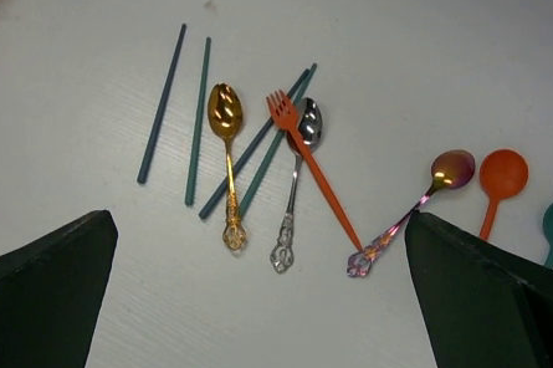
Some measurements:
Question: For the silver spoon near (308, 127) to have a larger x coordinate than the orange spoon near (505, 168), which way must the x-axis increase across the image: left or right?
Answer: Left.

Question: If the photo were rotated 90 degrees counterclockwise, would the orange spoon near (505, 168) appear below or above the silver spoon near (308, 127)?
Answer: Above.

